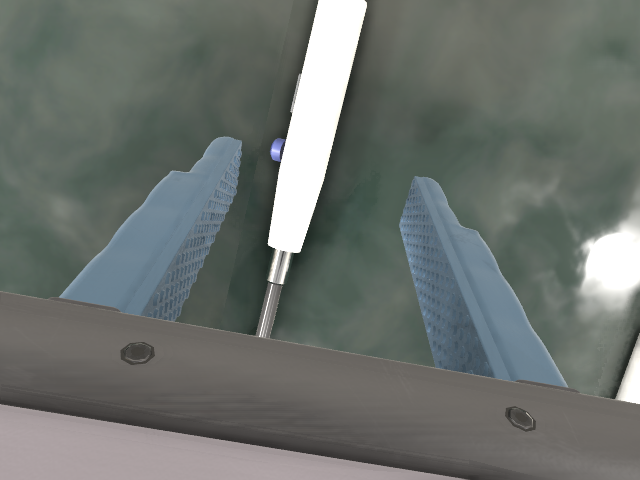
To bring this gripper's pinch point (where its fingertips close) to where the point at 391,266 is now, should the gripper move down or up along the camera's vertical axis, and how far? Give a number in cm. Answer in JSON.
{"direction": "down", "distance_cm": 3.9}

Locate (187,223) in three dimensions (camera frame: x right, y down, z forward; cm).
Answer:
(-3.5, -0.4, 13.0)

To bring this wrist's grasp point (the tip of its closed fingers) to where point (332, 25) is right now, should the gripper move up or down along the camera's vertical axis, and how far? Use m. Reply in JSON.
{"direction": "up", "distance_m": 0.080}

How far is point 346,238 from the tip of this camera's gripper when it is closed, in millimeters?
75

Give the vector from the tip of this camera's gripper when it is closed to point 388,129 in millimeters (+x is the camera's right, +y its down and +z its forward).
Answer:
(36, -37, 61)

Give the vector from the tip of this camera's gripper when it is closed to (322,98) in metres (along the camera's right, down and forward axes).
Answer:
(0.000, -0.046, 0.034)

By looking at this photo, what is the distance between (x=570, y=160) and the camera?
27.5 cm

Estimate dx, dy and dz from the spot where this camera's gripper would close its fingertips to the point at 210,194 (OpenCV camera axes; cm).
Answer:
(-3.5, 1.0, -5.8)

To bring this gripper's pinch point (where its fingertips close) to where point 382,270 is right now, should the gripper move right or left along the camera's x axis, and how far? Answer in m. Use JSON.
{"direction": "right", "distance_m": 0.034}

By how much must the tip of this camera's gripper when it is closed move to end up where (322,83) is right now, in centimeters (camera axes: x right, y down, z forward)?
(0.0, -5.3, 3.2)

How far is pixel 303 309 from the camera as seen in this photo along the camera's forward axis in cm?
28.3

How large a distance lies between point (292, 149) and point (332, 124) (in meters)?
0.024

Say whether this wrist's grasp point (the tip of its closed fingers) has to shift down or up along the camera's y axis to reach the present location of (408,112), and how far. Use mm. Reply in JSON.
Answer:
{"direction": "up", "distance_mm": 46}

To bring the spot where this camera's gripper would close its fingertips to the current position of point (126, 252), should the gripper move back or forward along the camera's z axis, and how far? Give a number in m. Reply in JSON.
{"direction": "back", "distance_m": 0.095}

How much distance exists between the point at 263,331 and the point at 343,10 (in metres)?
0.169

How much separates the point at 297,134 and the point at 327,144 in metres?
0.016

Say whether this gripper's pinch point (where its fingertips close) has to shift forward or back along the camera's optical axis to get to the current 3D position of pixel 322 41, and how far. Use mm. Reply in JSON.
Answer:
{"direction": "forward", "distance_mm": 30}

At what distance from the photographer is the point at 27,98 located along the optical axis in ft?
0.844

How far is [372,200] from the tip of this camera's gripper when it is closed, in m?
0.073

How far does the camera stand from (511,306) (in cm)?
12.5
